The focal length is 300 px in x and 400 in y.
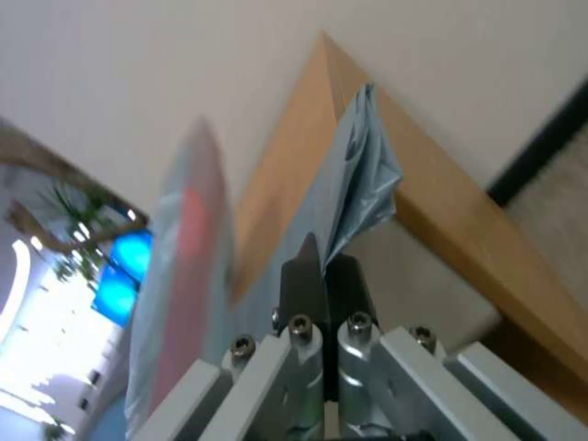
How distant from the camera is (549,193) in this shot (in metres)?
0.520

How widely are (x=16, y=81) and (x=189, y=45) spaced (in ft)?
1.060

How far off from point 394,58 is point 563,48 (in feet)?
0.945

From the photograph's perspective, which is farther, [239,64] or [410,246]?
[239,64]

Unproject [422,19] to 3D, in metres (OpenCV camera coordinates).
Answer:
(0.213, -0.249, 0.485)

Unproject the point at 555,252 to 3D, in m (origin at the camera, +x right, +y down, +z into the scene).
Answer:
(0.428, 0.039, 0.477)

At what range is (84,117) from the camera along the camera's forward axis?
555 mm

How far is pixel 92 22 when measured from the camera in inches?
19.20

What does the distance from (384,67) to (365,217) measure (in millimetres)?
452

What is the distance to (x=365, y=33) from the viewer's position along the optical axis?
0.494 m

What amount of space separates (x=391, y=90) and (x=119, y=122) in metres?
0.504

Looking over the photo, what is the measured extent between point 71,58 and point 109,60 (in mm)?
65

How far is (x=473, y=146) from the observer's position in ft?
1.888

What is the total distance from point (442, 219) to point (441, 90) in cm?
36.1

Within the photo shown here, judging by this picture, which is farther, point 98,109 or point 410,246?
point 98,109

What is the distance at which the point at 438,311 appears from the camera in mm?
258

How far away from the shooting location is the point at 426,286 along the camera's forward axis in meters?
0.247

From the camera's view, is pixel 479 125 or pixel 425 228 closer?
pixel 425 228

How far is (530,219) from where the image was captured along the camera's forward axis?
53.1 cm

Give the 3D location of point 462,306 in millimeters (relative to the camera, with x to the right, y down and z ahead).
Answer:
(148, 56, 259)

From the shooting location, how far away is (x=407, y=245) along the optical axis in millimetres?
231
